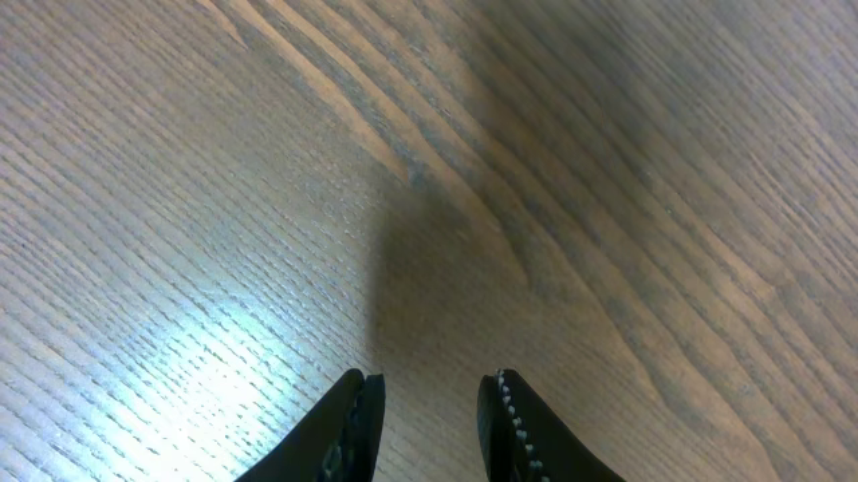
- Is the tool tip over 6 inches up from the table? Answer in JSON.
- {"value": false}
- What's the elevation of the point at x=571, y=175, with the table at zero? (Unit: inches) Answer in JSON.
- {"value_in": 0.0}
